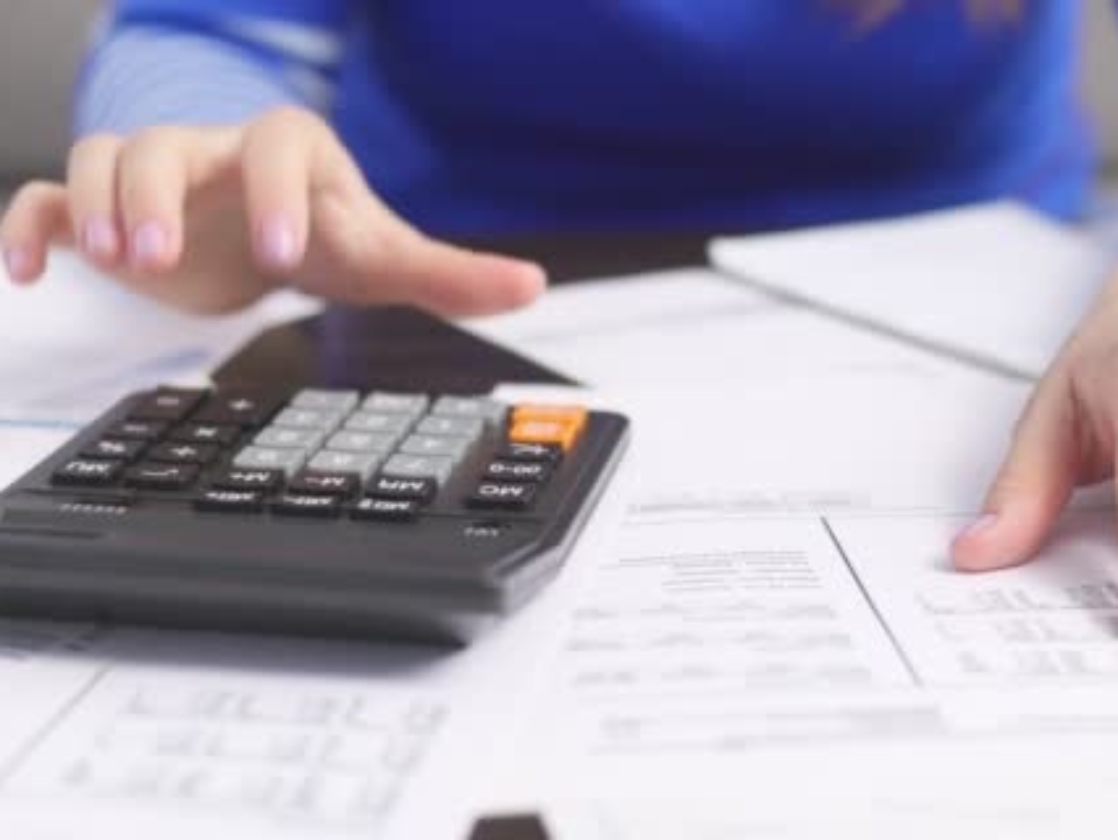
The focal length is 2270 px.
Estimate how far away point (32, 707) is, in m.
0.458
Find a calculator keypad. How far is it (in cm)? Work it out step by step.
Location: (331, 452)
Opposite edges: (53, 473), (578, 437)
Apparent size = √((578 − 53)² + (473 − 437)²) = 526 px
Physical size ≈ 12.5 cm
Depth = focal length × physical size ÷ apparent size = 2270 × 12.5 ÷ 526 = 53.9 cm
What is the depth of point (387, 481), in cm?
51.7
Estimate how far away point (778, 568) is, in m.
0.516
